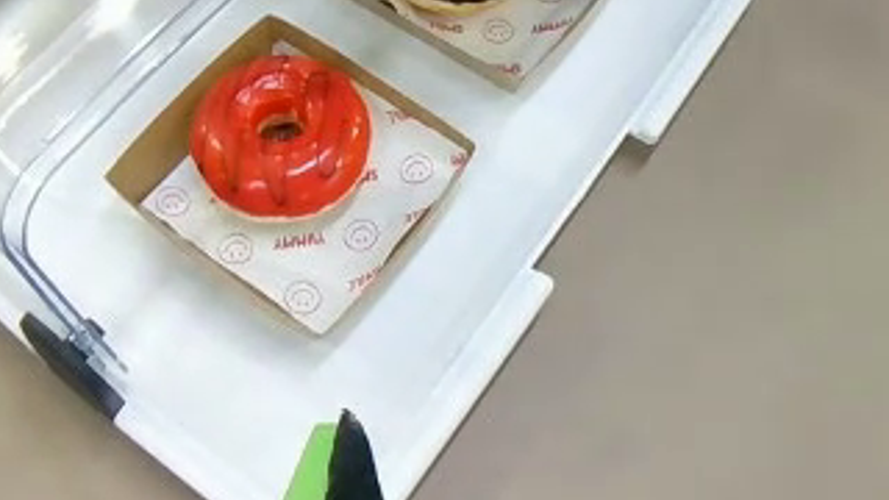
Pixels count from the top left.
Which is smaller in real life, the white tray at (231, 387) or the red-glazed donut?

The red-glazed donut.

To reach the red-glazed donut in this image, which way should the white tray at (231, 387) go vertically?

Up.

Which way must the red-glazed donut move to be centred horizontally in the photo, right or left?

Right.

